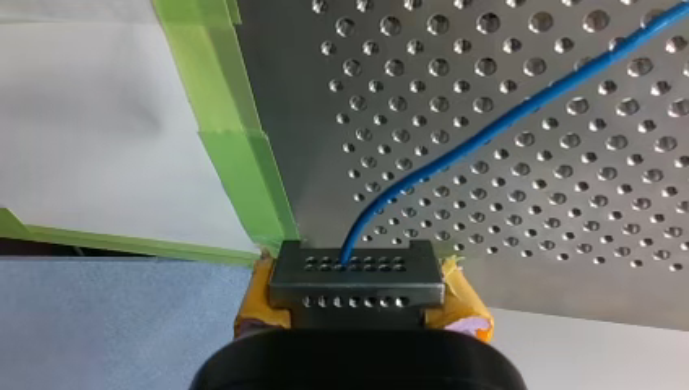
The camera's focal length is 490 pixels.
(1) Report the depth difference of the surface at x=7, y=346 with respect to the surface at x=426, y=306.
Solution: About 411 mm.
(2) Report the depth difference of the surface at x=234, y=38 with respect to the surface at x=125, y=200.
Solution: About -139 mm.
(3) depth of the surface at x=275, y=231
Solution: About 354 mm.
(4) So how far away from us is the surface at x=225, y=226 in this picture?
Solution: About 369 mm.
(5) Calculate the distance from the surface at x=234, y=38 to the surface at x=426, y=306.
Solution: About 178 mm.
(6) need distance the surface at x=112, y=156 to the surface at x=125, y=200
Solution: About 49 mm.
